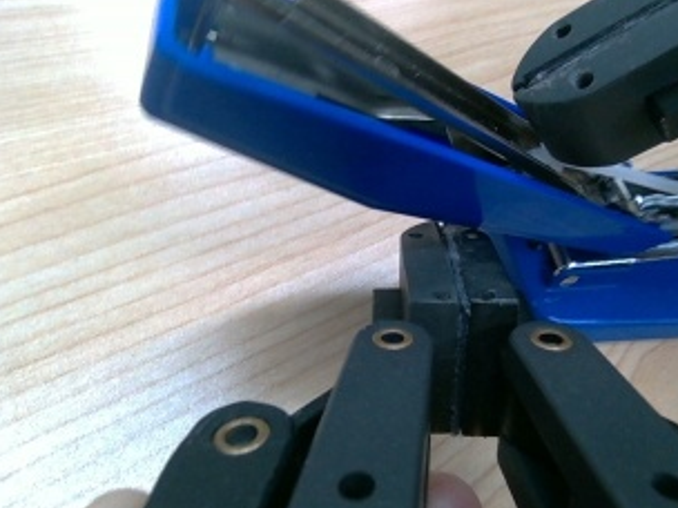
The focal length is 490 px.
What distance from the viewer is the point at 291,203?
0.460 feet

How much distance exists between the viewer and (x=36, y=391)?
10.7 centimetres

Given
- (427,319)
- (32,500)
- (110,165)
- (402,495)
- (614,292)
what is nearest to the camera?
(402,495)

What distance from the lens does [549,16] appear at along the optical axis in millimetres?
214

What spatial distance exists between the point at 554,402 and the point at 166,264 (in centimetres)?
10.5

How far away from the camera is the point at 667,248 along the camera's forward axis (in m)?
0.113

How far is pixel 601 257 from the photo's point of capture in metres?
0.112

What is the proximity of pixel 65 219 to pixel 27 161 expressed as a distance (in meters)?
0.024

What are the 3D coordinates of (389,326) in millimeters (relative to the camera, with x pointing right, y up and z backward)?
(6, -9, -57)

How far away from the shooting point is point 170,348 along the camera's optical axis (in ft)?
0.374

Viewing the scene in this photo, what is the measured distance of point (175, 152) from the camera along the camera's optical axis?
14.7cm

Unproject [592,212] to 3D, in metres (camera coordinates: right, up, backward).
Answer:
(0.052, 0.008, -0.094)

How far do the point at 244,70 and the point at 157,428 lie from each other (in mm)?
76

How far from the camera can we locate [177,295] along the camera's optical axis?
122 millimetres

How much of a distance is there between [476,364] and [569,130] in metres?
0.043

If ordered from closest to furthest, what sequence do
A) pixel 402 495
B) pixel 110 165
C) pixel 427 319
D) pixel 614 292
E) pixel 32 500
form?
pixel 402 495, pixel 427 319, pixel 32 500, pixel 614 292, pixel 110 165

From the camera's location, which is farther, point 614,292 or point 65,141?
point 65,141

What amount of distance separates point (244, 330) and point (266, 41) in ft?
0.237

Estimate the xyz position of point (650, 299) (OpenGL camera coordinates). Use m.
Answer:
(0.082, -0.012, -0.119)

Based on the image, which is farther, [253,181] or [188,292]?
[253,181]

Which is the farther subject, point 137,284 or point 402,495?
point 137,284

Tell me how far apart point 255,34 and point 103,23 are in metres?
0.144

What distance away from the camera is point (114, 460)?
0.329 ft
